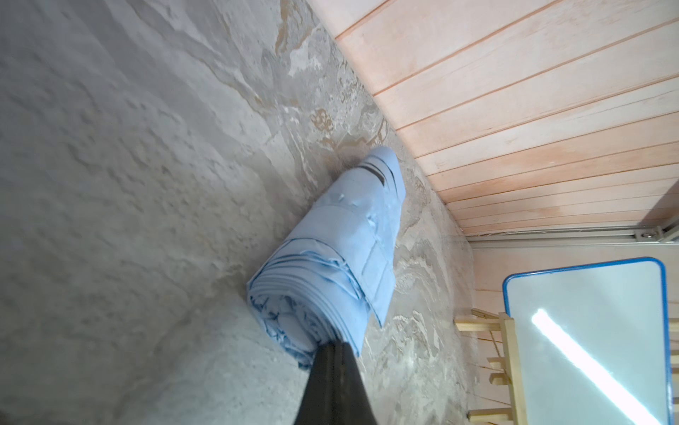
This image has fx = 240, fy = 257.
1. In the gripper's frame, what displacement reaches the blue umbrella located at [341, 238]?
Right 0.3 cm; up 3.1 cm; forward 3.1 cm
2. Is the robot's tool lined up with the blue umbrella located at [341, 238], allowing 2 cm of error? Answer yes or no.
No
